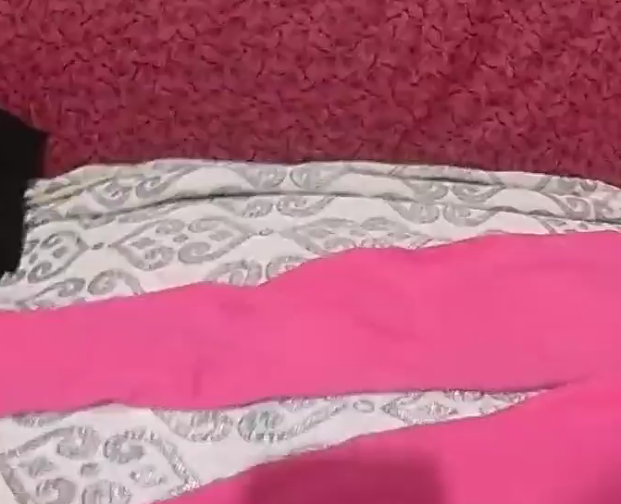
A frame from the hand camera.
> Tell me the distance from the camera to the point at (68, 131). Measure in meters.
I'd estimate 0.553 meters.
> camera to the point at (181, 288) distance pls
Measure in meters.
About 0.364 meters from the camera.
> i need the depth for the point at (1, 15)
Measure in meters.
It's about 0.491 meters away.
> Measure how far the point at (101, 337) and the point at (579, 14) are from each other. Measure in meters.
roughly 0.485 meters
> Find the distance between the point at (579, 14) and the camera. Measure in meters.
0.461 meters or so.
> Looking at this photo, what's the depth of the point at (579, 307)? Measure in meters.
The camera is 0.309 meters from the point at (579, 307).
